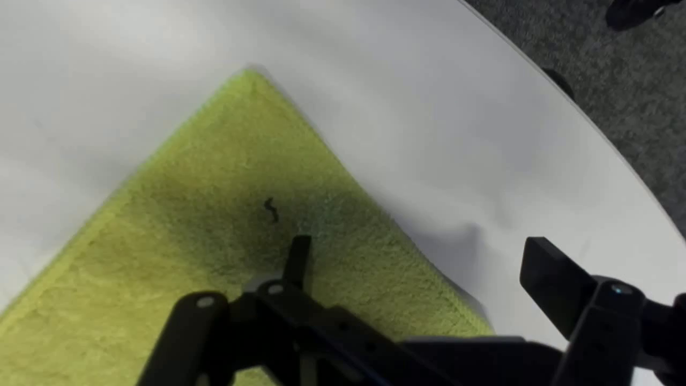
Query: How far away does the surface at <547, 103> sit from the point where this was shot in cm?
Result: 17.7cm
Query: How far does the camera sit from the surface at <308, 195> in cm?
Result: 15.7cm
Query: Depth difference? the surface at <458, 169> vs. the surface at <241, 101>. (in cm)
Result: 2.8cm
